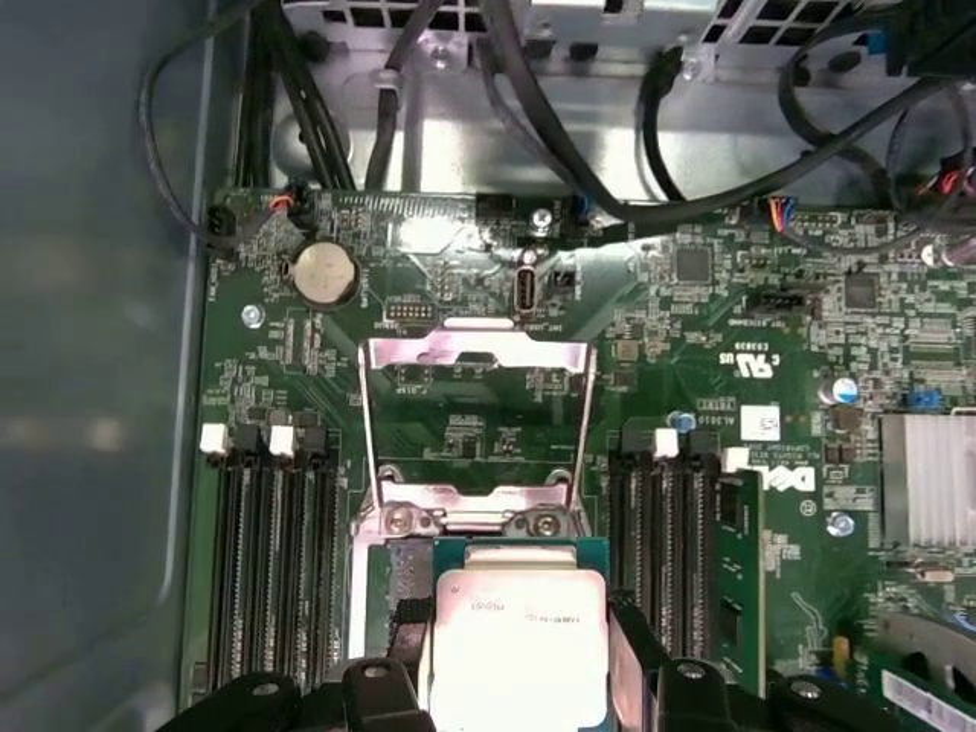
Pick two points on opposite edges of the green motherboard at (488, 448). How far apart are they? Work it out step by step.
Real size ≈ 21.3 cm
Opposite edges: (217, 448), (882, 448)
Size in the image = 882 - 217 = 665 px
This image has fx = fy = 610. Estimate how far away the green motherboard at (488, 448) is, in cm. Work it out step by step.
Depth = focal length · real size / size in the image = 610 · 21.3 / 665 = 19.5 cm
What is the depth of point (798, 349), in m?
0.203
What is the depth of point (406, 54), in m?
0.219
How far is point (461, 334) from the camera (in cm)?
15.3
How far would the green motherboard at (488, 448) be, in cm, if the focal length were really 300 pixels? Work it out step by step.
Depth = focal length · real size / size in the image = 300 · 21.3 / 665 = 9.6 cm
